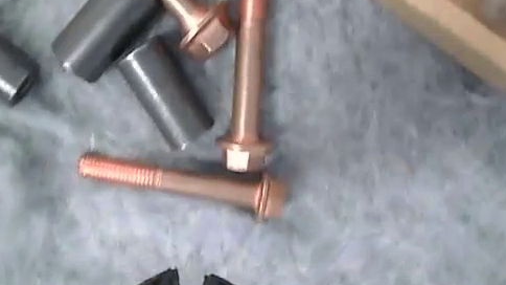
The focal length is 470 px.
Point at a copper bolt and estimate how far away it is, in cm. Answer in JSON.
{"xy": [262, 195], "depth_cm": 17.1}
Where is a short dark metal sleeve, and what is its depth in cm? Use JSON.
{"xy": [120, 8], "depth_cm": 15.2}
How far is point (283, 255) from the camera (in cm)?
19.4
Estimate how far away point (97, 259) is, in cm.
19.8
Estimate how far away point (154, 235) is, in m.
0.19
